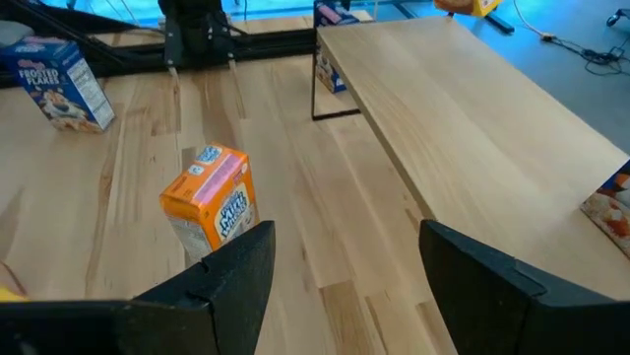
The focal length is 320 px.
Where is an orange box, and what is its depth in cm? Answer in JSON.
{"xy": [209, 197], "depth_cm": 25.6}
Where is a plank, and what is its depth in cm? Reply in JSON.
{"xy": [482, 139], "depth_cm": 27.9}
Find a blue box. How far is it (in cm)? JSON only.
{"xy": [325, 19], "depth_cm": 49.7}
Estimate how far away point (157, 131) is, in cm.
48.3
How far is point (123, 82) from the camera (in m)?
0.563
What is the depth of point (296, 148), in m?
0.474
